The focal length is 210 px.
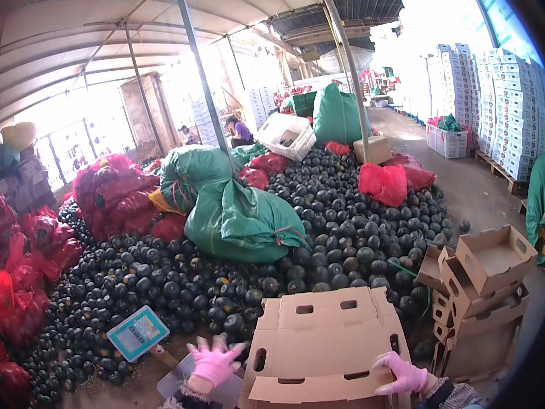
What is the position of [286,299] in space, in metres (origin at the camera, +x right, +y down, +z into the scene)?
(0.053, 0.318, 0.650)

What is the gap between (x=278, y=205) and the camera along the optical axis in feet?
4.161

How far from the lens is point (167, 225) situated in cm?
169.6

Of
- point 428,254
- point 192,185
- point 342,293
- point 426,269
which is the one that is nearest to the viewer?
point 342,293

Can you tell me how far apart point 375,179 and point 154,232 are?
198.2 cm

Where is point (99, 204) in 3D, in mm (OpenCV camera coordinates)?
(-1897, 25, 1735)

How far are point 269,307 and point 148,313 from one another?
50.8 centimetres

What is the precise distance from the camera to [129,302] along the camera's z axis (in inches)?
36.94

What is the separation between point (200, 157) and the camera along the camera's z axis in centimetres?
153.5

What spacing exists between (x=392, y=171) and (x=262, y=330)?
1.510 meters

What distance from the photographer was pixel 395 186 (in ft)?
4.733

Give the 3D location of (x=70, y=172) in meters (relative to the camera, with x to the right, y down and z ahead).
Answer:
(-5.891, -0.875, 3.937)

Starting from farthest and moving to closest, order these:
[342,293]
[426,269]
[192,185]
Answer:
[192,185], [426,269], [342,293]

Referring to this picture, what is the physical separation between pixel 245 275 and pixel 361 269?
2.172ft

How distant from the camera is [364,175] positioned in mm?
1593

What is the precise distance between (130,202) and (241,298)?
1562 mm

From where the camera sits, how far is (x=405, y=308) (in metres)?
0.699

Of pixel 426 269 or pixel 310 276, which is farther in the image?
pixel 310 276

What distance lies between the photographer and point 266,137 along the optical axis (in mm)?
2564

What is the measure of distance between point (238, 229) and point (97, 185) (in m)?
1.983

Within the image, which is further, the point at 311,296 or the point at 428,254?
the point at 428,254

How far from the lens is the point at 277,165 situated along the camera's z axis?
226.6 cm
